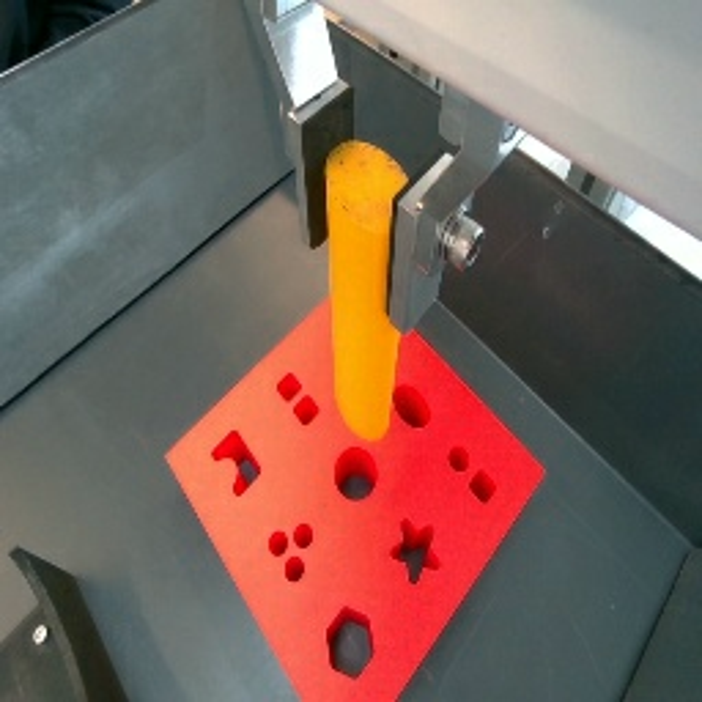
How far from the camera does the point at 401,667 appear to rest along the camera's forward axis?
0.296m

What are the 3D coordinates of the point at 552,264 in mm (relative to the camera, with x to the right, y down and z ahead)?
(189, -58, 384)

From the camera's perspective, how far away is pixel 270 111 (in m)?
0.562

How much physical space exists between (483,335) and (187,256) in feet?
1.165

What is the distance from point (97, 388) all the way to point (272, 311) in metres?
0.196

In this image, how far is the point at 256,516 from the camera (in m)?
0.342

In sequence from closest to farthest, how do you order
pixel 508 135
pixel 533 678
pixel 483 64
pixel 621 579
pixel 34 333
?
pixel 483 64, pixel 508 135, pixel 533 678, pixel 621 579, pixel 34 333

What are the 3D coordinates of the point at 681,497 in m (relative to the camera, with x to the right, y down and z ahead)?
(0.293, 0.095, 0.367)

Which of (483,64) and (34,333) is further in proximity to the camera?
(34,333)

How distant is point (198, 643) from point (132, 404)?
195mm

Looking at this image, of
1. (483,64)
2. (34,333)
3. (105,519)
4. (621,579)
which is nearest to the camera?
(483,64)

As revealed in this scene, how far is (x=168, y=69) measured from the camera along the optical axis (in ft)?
1.658

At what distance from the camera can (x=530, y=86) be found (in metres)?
0.066

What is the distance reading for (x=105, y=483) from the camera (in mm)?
408

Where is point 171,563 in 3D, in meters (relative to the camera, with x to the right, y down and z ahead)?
(-0.152, 0.142, 0.377)

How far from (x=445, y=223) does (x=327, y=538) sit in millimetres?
264

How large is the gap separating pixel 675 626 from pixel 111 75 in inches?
26.51

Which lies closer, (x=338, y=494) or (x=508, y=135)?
(x=508, y=135)

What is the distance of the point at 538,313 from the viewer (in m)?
0.409

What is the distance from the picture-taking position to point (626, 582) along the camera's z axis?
1.183ft

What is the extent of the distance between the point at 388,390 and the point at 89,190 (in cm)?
44.1

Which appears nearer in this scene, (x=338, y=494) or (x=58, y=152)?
(x=338, y=494)

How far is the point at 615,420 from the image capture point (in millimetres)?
386
